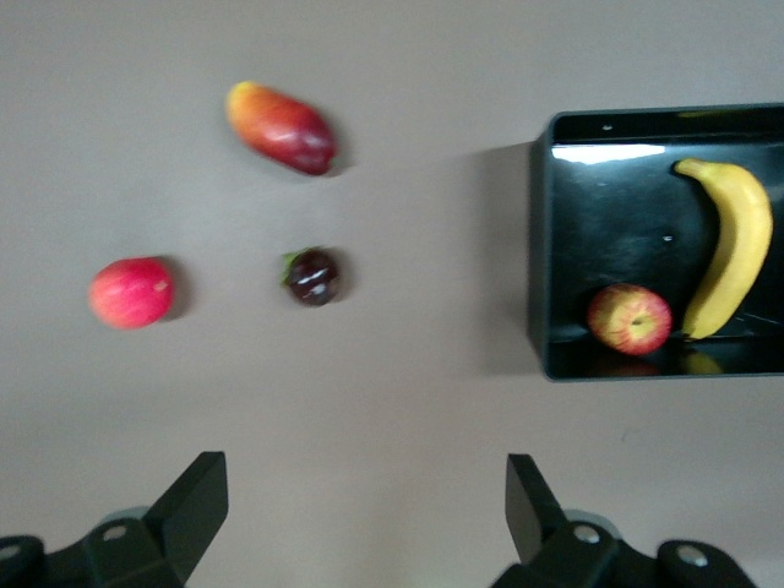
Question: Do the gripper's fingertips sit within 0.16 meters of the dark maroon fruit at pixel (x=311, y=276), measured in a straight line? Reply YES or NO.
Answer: NO

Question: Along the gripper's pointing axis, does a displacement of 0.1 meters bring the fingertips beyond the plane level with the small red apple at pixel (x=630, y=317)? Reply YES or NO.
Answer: NO

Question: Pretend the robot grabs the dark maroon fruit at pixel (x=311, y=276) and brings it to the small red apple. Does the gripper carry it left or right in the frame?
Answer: right

